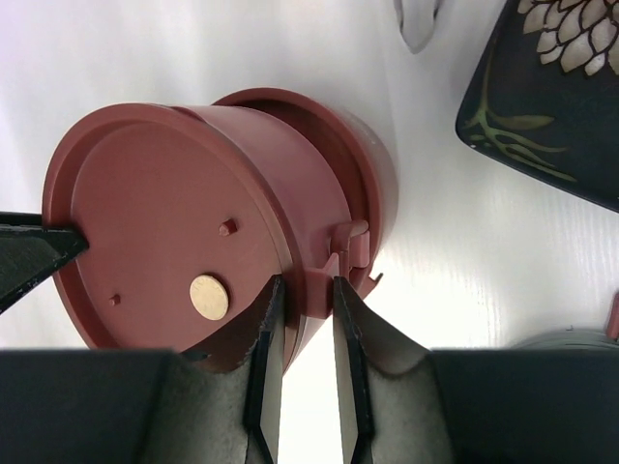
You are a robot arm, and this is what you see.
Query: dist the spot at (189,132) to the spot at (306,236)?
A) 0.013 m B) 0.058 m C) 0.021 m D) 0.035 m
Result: B
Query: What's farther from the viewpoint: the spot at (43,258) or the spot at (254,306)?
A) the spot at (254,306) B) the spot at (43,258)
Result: B
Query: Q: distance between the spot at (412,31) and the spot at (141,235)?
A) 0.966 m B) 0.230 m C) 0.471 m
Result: B
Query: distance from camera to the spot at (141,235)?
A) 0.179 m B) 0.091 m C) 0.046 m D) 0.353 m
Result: A
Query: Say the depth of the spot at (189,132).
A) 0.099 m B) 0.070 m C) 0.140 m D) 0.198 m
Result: C
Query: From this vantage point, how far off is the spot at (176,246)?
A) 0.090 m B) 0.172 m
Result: B
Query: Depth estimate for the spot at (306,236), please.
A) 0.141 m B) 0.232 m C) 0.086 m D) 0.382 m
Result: A
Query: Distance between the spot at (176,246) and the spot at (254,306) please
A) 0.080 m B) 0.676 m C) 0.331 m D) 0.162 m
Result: A
